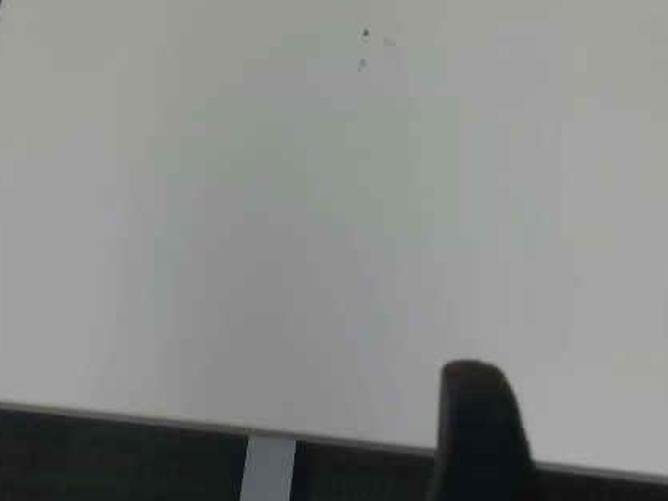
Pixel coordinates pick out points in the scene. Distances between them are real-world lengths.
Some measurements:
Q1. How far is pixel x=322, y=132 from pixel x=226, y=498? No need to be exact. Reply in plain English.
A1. ~88 centimetres

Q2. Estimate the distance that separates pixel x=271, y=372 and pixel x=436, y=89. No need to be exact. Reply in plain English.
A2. 19 centimetres

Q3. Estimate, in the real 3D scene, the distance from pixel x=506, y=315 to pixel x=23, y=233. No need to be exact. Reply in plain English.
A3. Roughly 27 centimetres.

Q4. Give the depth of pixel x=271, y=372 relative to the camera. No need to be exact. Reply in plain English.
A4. 50 centimetres.

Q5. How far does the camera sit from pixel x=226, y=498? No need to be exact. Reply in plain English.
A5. I'd estimate 133 centimetres.

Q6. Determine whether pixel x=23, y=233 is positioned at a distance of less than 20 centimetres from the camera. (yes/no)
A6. no

